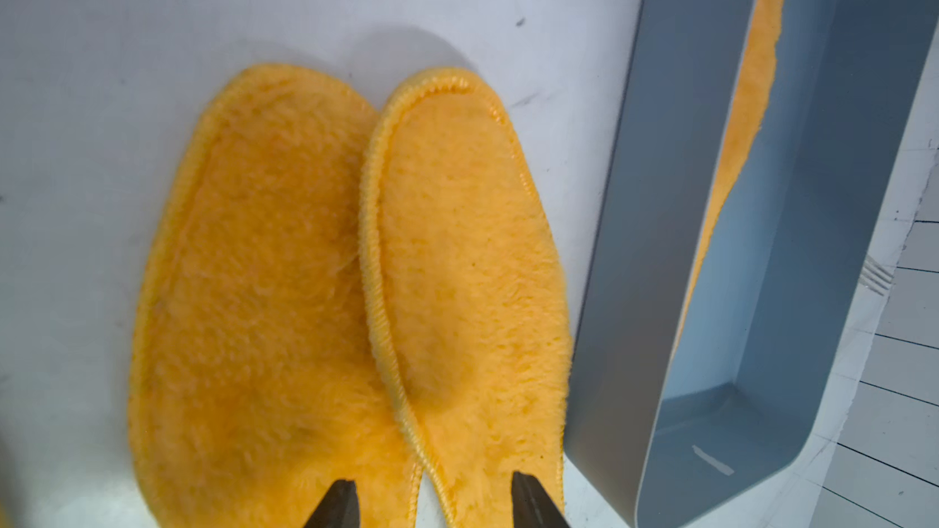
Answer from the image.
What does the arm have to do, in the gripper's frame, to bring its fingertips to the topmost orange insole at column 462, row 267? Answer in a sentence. For the tool tip to get to the topmost orange insole, move it 12mm to the right, 40mm up and 39mm forward.
